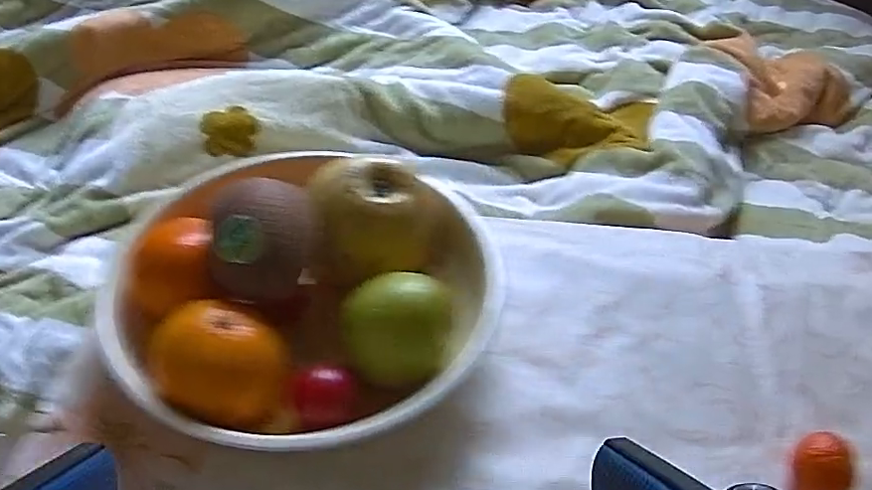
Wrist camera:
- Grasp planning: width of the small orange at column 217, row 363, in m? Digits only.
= 0.062
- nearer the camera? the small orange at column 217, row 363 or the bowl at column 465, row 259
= small orange
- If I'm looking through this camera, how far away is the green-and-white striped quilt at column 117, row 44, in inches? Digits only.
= 34.5
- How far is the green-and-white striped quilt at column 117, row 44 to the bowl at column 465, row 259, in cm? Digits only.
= 68.1
